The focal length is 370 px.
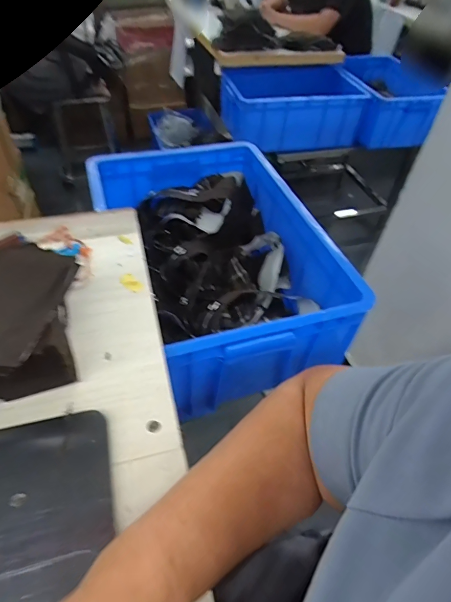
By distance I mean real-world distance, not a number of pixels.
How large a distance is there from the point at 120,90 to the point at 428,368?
94.52 inches

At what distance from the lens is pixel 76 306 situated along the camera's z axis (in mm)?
470

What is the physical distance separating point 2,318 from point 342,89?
5.182 ft

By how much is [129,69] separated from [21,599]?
2.370 m

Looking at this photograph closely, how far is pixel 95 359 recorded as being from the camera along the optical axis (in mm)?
425

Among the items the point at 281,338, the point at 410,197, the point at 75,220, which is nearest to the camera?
the point at 281,338

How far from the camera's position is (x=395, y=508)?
180mm

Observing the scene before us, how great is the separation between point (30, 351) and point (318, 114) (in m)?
1.365

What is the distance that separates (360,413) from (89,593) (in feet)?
0.614

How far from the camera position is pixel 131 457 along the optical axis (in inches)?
13.80

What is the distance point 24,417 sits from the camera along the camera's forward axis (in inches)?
14.37

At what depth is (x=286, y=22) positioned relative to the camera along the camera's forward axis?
170.8 cm

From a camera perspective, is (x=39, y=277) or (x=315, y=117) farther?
(x=315, y=117)

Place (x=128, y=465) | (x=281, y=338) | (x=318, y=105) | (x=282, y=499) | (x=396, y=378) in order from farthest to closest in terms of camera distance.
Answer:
(x=318, y=105) → (x=281, y=338) → (x=128, y=465) → (x=282, y=499) → (x=396, y=378)

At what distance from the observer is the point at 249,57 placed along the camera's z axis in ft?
4.559

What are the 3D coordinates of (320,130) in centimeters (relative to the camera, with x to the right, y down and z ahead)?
(36.4, -65.2, 143.2)

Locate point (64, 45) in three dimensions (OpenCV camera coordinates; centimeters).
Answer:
(-63.8, -101.0, 147.7)

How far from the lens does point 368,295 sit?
53.9 centimetres

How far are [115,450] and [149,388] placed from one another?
0.232ft

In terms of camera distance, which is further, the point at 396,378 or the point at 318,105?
the point at 318,105

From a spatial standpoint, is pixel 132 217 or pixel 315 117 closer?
pixel 132 217

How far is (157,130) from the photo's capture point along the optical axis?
2030 millimetres

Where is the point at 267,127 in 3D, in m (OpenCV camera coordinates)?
(0.157, -0.650, 1.404)
